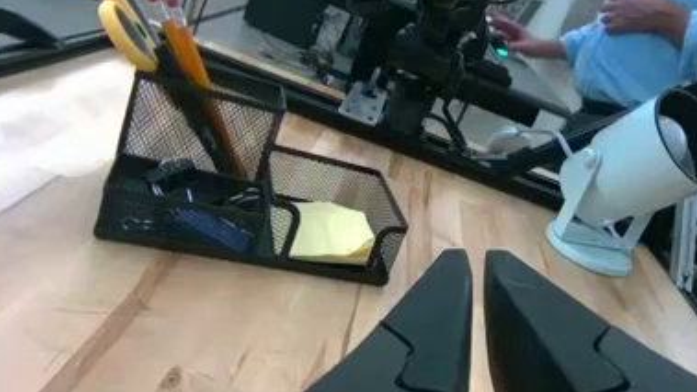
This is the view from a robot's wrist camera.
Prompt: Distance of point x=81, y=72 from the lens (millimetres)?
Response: roughly 622 mm

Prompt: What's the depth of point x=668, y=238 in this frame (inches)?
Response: roughly 29.4 in

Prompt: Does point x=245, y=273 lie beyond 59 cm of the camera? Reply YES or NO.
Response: NO

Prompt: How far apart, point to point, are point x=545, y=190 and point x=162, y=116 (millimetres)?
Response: roughly 518 mm

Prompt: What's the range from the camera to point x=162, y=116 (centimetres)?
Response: roughly 43.4 cm

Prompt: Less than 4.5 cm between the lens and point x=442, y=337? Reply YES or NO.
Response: NO

